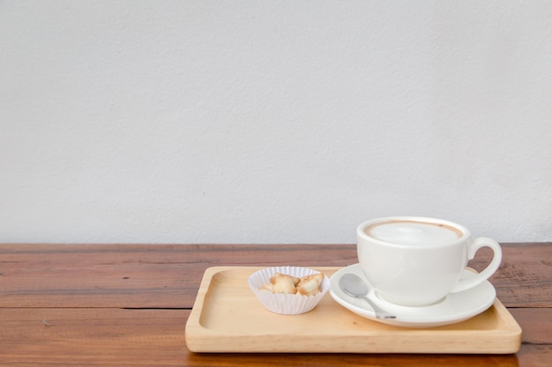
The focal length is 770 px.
larger object (the white coffee cup vs the wooden serving tray): The wooden serving tray
the white saucer estimated length: 0.142 m
the white paper cupcake liner measured length: 0.068 m
the cup rim longest dimension: 0.104 m
